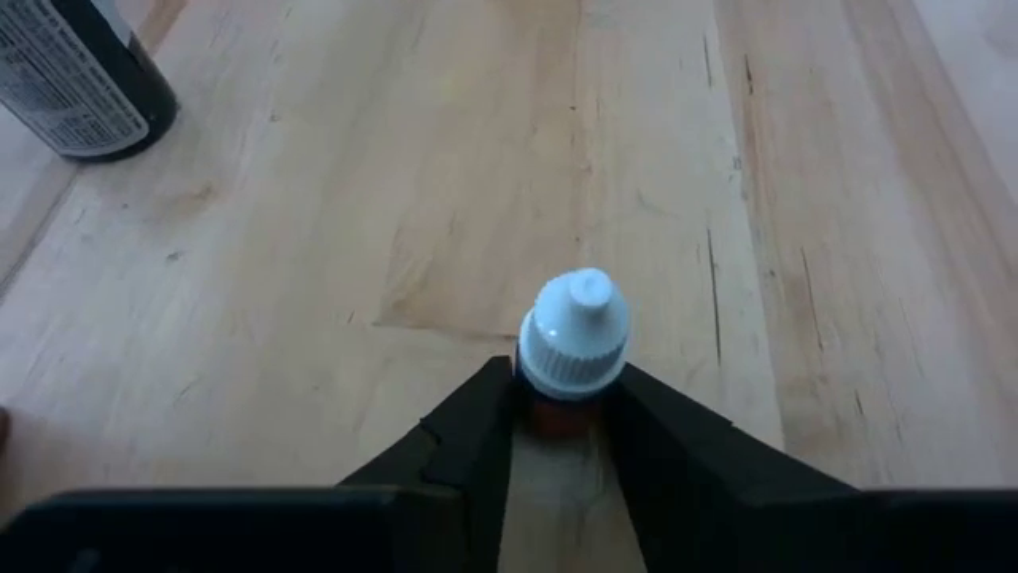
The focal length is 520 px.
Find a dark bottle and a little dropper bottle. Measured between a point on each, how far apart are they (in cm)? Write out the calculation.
Dark bottle: pixel (80, 80), depth ≈ 11.9 cm
Little dropper bottle: pixel (573, 338), depth ≈ 7.9 cm
Offset across the image ≈ 12.4 cm
Depth offset = 11.9 - 7.9 = 4.0 cm
Distance = √(offset across the image² + depth offset²) = √(12.4² + 4.0²) = 13.0 cm
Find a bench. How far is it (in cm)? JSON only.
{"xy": [400, 191], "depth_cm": 13.5}
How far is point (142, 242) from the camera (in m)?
0.126
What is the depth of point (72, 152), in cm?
13.2
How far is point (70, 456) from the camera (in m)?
0.103
